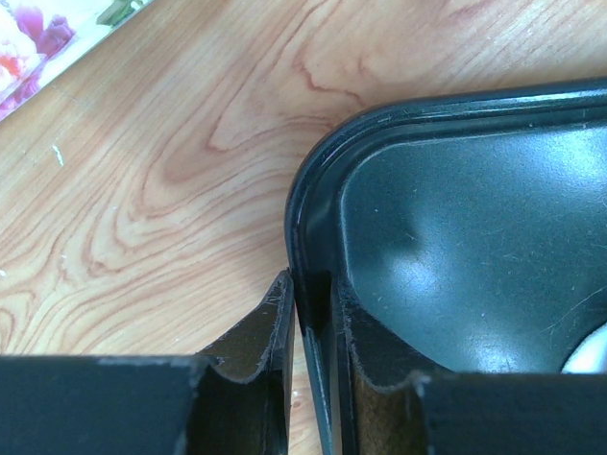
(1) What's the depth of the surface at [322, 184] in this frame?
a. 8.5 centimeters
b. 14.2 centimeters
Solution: b
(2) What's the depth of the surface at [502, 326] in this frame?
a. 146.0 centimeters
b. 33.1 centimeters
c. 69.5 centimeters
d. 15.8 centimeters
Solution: d
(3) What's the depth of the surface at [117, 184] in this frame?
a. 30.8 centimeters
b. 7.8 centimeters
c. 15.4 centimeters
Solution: c
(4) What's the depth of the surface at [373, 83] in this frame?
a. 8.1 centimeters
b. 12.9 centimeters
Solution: b
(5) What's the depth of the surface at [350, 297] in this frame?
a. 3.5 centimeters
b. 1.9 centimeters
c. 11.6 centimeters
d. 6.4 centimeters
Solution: c
